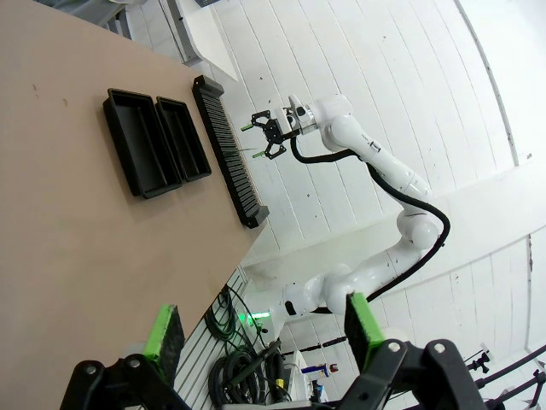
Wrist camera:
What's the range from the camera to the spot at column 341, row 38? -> Somewhere near 1.84 m.
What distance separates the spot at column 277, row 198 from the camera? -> Looks like 2.11 m.
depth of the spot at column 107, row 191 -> The camera is 0.40 m from the spot at column 107, row 191.
